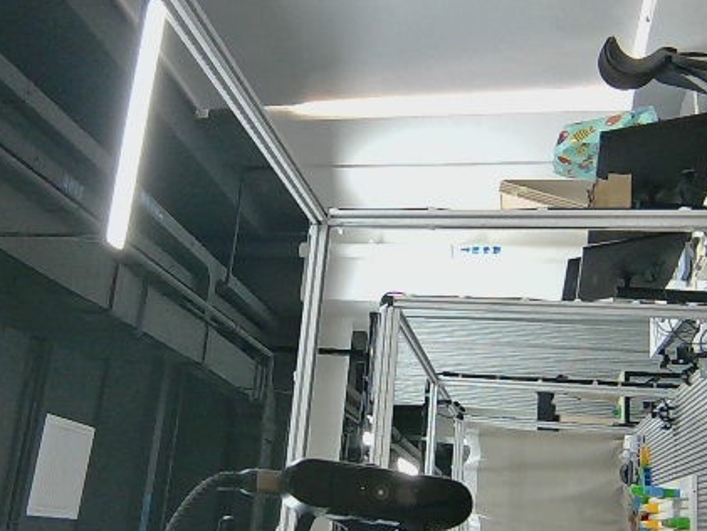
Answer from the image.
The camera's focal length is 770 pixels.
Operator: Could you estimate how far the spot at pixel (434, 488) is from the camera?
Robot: 37.8cm.
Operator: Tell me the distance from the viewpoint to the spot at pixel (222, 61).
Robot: 104.9cm.
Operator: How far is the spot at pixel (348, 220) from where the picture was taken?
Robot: 150.3cm.
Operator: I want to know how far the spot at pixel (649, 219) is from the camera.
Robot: 143.4cm.
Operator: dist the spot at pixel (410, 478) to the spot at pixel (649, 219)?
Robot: 118.4cm.
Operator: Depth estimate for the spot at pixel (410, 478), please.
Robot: 37.9cm.
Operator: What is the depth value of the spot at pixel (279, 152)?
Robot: 122.7cm.
